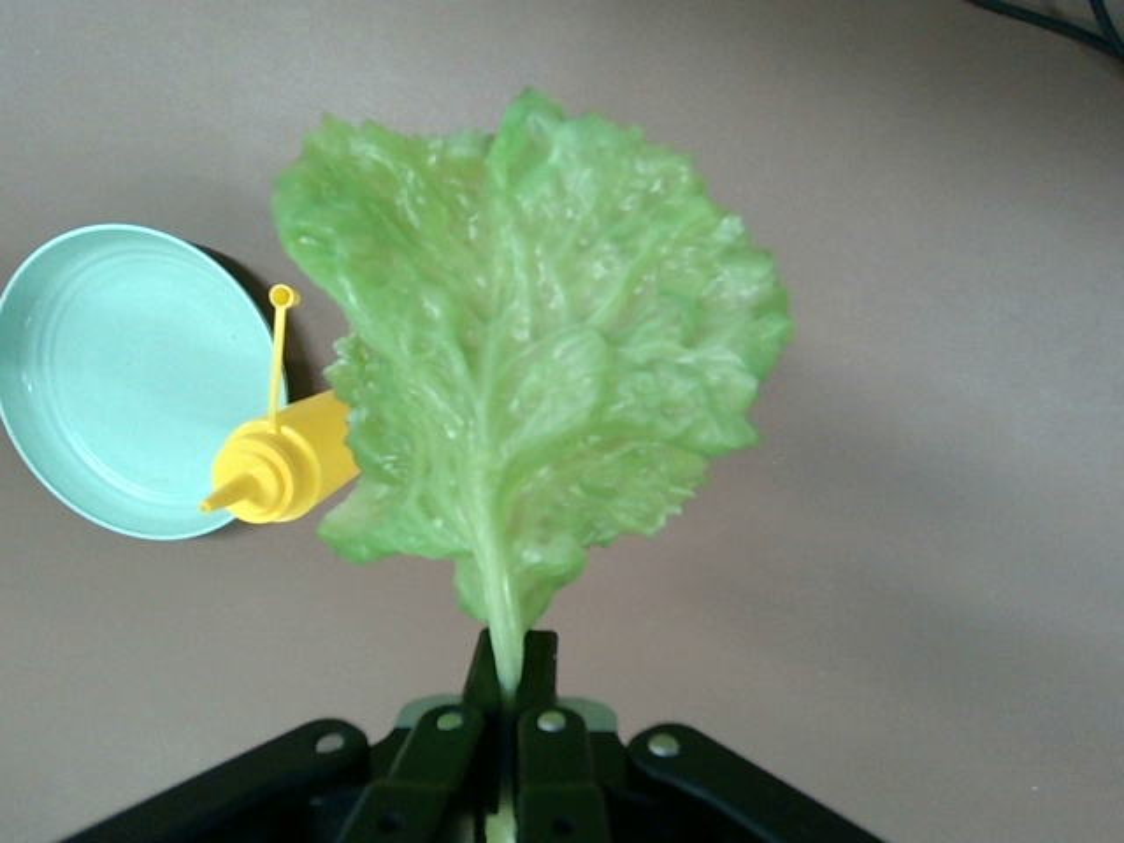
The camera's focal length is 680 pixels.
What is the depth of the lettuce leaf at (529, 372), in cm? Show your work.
Physical size ~ 11.2 cm
Opposite edges: (303, 152), (673, 512)
Size in pixels = sqrt((673 - 303)**2 + (512 - 152)**2) = 516 px
Distance from the camera = focal length * physical size / size in pixels = 680 * 11.2 / 516 = 14.8 cm
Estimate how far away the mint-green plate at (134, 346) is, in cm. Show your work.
Physical size ~ 19.8 cm
Opposite edges: (135, 225), (135, 534)
Size in pixels = 534 - 225 = 309 px
Distance from the camera = focal length * physical size / size in pixels = 680 * 19.8 / 309 = 43.6 cm
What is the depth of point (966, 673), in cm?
42.3
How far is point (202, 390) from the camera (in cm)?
43.5
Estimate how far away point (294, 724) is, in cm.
49.1
